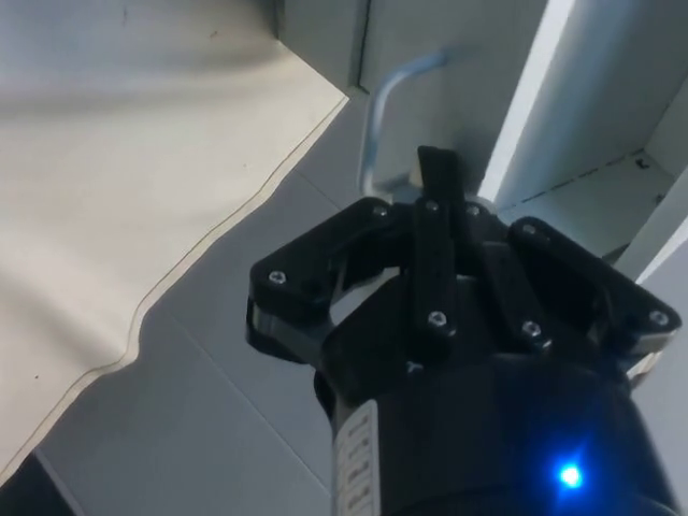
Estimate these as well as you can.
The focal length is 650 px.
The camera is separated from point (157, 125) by 52 centimetres.
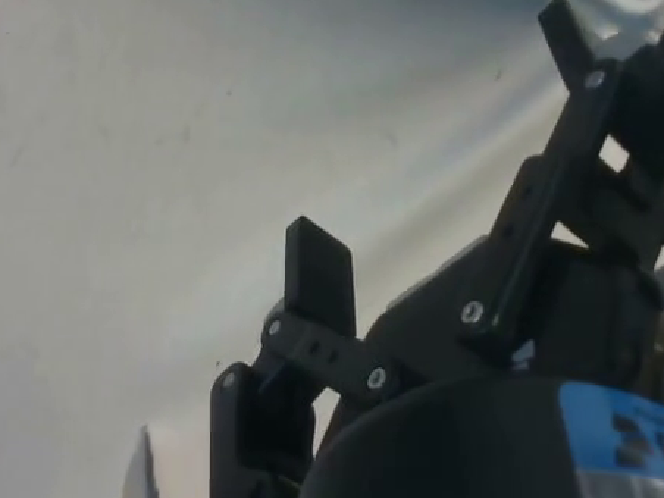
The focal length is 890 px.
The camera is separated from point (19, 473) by 63 centimetres.
